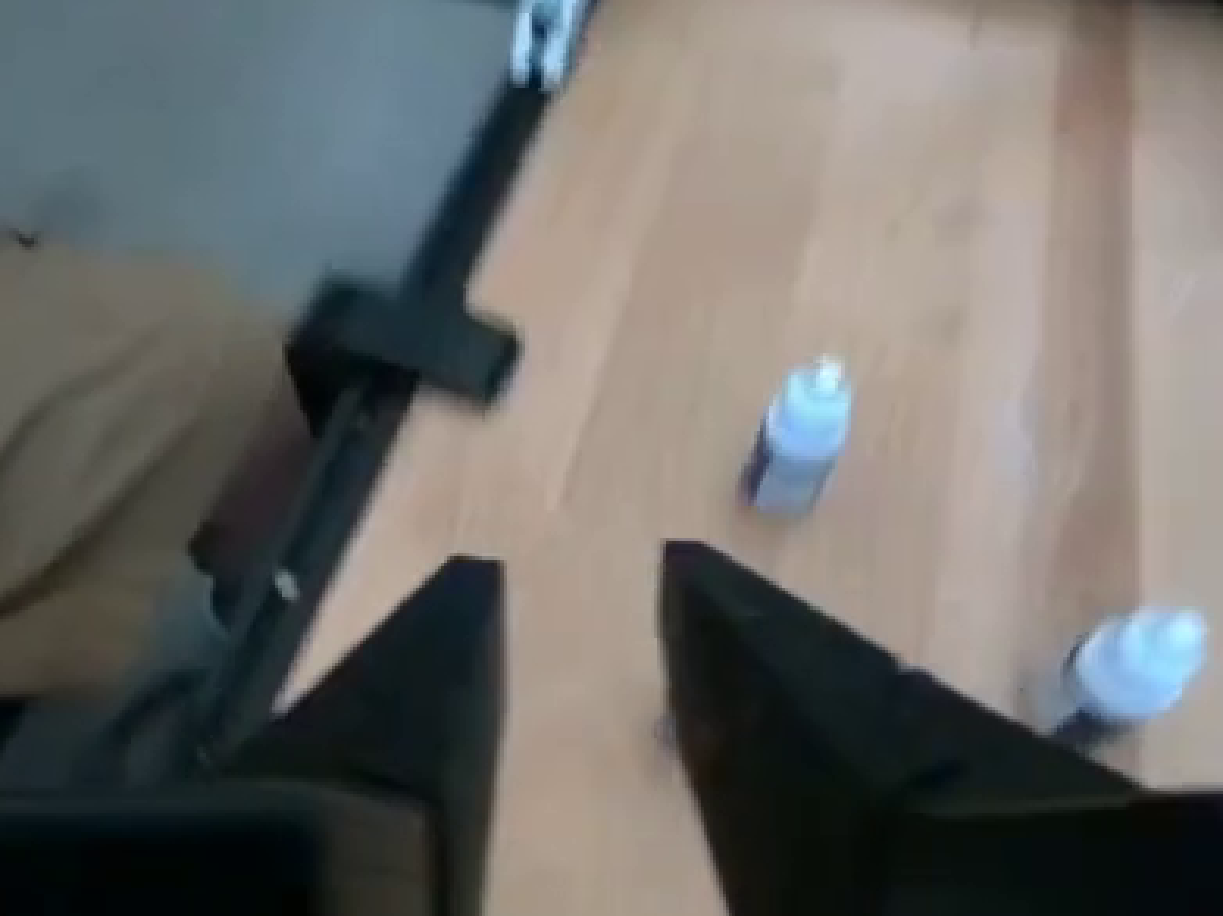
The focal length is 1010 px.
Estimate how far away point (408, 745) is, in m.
0.063
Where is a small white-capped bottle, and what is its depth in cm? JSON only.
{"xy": [805, 429], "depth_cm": 22.7}
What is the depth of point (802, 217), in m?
0.312
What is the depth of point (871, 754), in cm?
6.2
